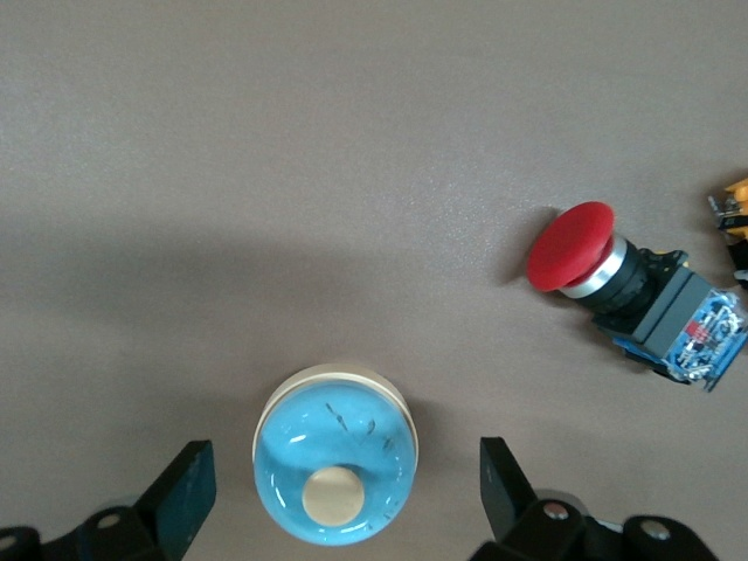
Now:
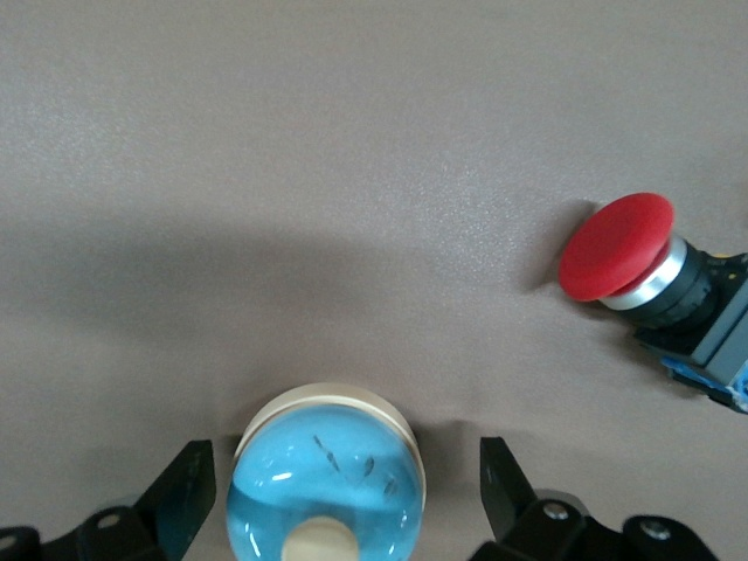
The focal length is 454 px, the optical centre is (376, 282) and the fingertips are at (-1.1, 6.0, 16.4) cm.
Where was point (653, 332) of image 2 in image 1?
[605, 316]
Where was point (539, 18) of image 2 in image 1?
[508, 55]
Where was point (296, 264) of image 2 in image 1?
[307, 264]
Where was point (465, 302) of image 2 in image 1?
[450, 294]
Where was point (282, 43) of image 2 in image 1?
[293, 79]
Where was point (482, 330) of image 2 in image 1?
[464, 317]
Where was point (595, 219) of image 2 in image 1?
[557, 222]
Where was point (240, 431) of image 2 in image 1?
[260, 406]
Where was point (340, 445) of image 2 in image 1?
[347, 410]
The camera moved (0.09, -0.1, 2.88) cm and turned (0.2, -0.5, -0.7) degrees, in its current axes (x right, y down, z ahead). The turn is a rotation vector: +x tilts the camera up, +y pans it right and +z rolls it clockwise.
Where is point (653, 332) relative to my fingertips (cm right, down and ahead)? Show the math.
In image 1: (605, 316)
Lens distortion: small
Corrected for the turn = (605, 316) rotated by (-0.2, 0.5, 0.7) degrees = (610, 321)
Shift in x = 610 - 653 = -43 px
Pixels from centre = 610 - 376 = 234 px
Depth = (focal length * move right - pixels from centre * move ahead) / shift = (454 * 0.09 - 234 * 2.88) / (-43) = (40.86 - 673.92) / (-43) = -633.06 / (-43) = 14.7 cm
Right of the camera = (x - centre x) * depth / focal length = (653 - 376) * 14.7 / 454 = 9.0 cm
Down from the camera = (y - centre y) * depth / focal length = (332 - 282) * 14.7 / 454 = 1.6 cm
Offset = (right, down, depth) - fingertips = (9.0, 1.6, 14.7) - (-1.1, 6.0, 16.4) = (10.1, -4.4, -1.7) cm
Would closing now pinch that exact spot? no
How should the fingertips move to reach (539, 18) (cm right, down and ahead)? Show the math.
In image 1: (508, 55)
Lens distortion: small
Corrected for the turn = (508, 55) rotated by (-0.2, 0.5, 0.7) degrees = (515, 58)
Shift in y = 58 - 18 = 40 px
Pixels from centre = 58 - 282 = -224 px
Depth = (focal length * move down - pixels from centre * move ahead) / shift = (454 * (-0.1) - (-224) * 2.88) / 40 = (-45.4 - (-645.12)) / 40 = 599.72 / 40 = 15.0 cm
Right of the camera ≈ 5.4 cm
Down from the camera ≈ -8.9 cm
Offset = (right, down, depth) - fingertips = (5.4, -8.9, 15.0) - (-1.1, 6.0, 16.4) = (6.5, -14.9, -1.4) cm
Would closing now pinch that exact spot? no
